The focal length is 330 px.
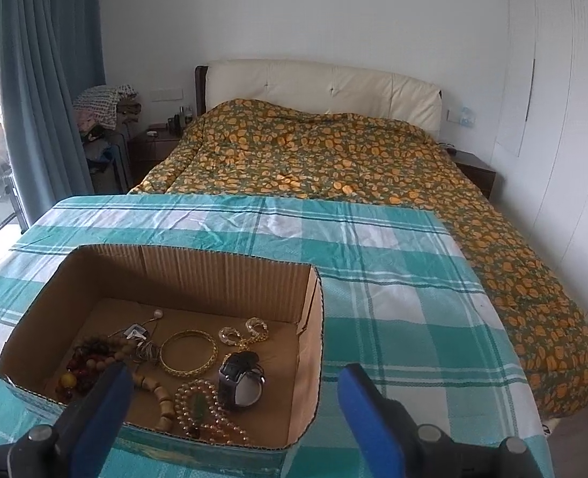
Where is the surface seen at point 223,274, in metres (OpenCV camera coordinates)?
(-0.077, 0.039, 0.358)

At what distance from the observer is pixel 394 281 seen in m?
0.480

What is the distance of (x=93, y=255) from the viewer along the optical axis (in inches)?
13.65

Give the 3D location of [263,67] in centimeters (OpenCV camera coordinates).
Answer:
(-15.6, -116.4, 201.3)

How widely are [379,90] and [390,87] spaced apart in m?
0.090

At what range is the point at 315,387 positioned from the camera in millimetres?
239

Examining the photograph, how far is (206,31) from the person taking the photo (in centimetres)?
197.8

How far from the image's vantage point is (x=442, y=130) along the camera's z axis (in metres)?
2.341

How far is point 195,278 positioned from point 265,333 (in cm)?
10.3

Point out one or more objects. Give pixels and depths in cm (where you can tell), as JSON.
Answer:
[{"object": "open cardboard box", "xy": [46, 301], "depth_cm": 28.3}, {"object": "wooden bead bracelet", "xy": [156, 390]}, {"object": "black watch", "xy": [240, 379], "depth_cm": 24.7}, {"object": "blue curtain", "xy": [46, 54], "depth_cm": 120.8}, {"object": "bed", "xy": [347, 156], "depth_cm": 184.8}, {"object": "teal checked tablecloth", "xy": [390, 312], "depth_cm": 42.4}]

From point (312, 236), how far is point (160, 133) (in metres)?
2.109

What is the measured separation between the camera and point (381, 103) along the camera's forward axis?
6.885 feet

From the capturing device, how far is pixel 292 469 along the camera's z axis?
0.793ft

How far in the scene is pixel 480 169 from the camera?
214.5cm

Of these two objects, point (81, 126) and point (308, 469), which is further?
point (81, 126)

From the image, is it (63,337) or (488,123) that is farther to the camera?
(488,123)

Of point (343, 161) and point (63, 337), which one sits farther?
point (343, 161)

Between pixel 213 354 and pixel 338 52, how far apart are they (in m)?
2.305
